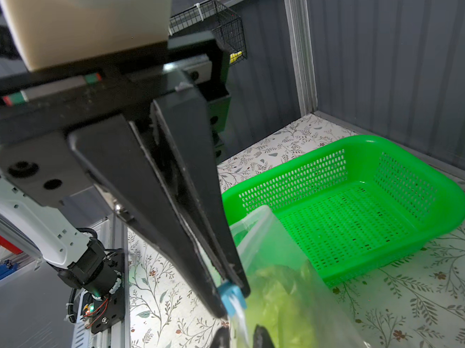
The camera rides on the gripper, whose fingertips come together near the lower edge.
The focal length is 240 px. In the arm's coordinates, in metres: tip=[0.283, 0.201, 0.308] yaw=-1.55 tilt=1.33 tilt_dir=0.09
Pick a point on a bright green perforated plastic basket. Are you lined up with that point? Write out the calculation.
Bright green perforated plastic basket: at (355, 219)
Spot straight below the gripper: below the picture
Error right in the picture ≈ 0.154 m
Error up in the picture ≈ 0.298 m
Picture right, in the arm's axes = (cos(yaw), sin(yaw)) = (cos(-1.55), sin(-1.55)) = (0.021, -1.000)
Picture up, in the arm's axes = (-sin(yaw), cos(yaw)) = (1.000, 0.021)
Move = error right × picture right + error up × picture up = 0.154 × (0.021, -1.000) + 0.298 × (1.000, 0.021) = (0.301, -0.148) m
Goal = tip + move = (0.283, 0.201) + (0.301, -0.148) = (0.584, 0.053) m
Length of the move = √(0.301² + (-0.148)²) = 0.335 m
Lined up (within 0.02 m)? 0.335 ≥ 0.02, so no
